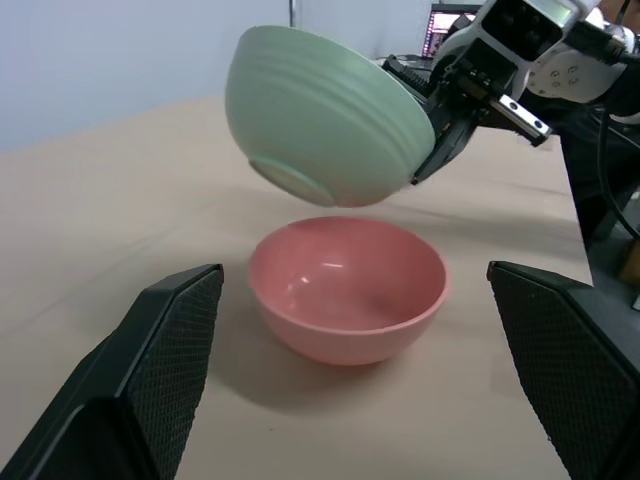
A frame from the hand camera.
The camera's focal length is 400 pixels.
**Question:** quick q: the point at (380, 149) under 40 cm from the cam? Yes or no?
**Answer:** Yes

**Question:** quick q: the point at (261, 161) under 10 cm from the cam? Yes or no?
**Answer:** No

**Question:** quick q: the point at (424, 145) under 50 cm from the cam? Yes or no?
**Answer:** Yes

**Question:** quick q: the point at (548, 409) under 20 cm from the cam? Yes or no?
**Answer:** Yes

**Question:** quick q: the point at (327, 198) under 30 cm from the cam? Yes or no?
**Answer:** Yes

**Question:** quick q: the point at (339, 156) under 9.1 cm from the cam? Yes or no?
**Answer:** No

